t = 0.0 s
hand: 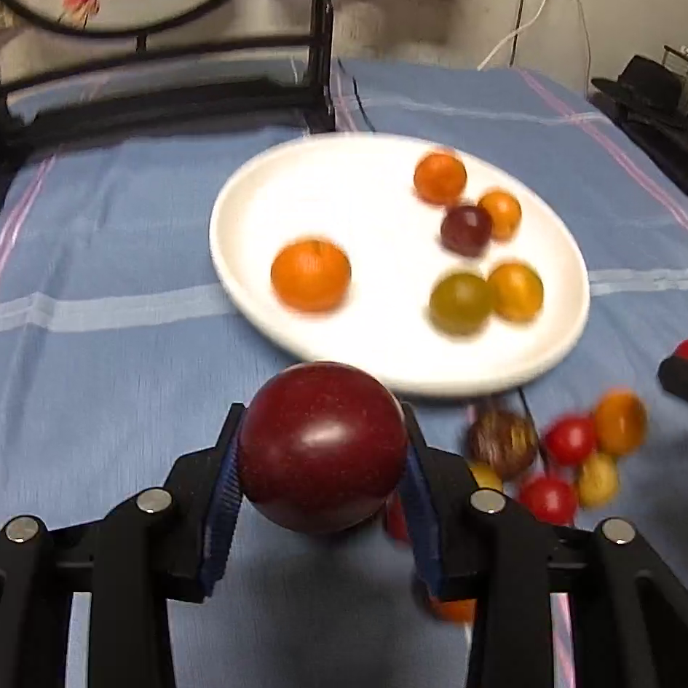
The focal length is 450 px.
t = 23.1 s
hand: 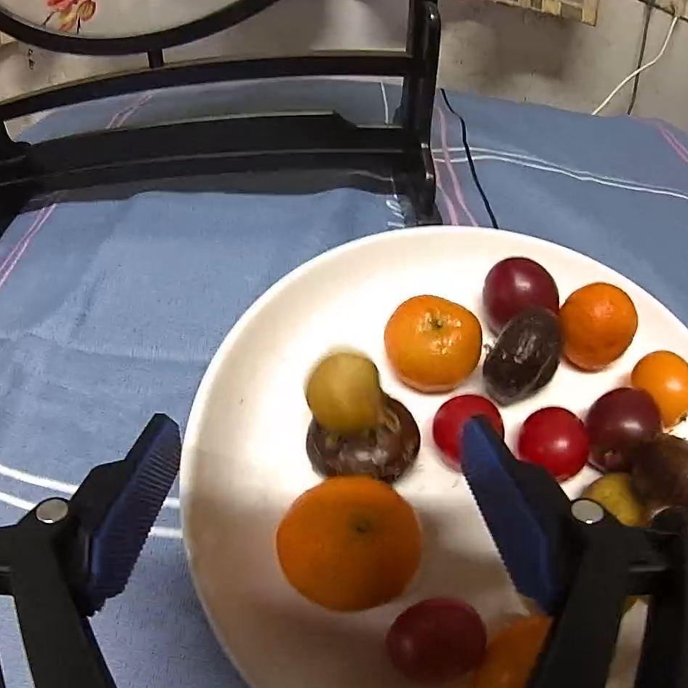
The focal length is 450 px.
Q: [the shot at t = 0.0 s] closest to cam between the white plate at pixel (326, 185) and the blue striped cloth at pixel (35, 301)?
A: Should be the blue striped cloth.
